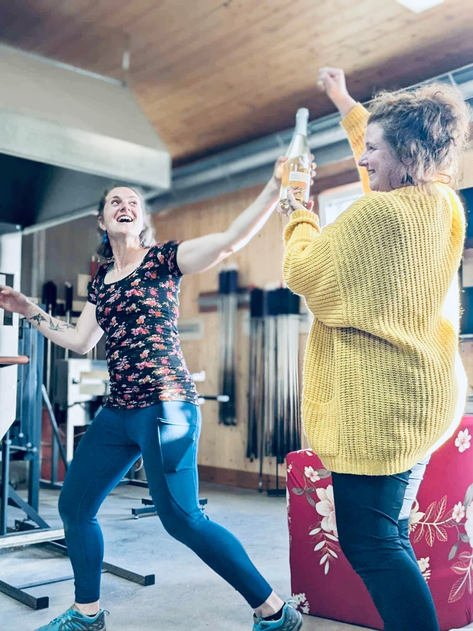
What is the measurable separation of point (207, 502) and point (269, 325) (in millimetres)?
1467

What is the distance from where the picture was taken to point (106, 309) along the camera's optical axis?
1.90m

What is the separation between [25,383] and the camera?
364 centimetres

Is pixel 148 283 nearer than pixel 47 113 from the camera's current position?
Yes

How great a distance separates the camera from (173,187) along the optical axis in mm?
5613

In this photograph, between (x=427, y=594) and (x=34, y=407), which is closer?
(x=427, y=594)

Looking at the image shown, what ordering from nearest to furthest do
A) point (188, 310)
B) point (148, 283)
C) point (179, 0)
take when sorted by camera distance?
point (148, 283) → point (179, 0) → point (188, 310)

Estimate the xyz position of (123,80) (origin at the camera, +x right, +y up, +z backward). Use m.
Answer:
(-0.79, 1.64, -4.38)

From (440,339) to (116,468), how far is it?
1.01 metres

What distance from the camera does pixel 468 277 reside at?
3949 millimetres

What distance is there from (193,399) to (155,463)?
0.23 meters

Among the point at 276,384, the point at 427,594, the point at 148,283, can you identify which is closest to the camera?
the point at 427,594

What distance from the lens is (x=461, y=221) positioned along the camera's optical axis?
4.42 feet

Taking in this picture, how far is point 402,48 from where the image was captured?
3.78 meters

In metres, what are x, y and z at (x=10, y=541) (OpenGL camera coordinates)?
(-0.95, -0.95, -2.64)

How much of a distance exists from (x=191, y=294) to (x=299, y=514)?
3.92m

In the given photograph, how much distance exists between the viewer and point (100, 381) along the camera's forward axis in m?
4.88

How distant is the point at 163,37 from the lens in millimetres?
3773

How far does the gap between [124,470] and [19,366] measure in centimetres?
197

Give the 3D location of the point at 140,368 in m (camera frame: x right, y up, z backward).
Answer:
(-0.28, -0.15, -1.81)

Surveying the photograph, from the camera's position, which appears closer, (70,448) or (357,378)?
(357,378)

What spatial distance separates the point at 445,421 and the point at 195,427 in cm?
79

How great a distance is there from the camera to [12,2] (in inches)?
135
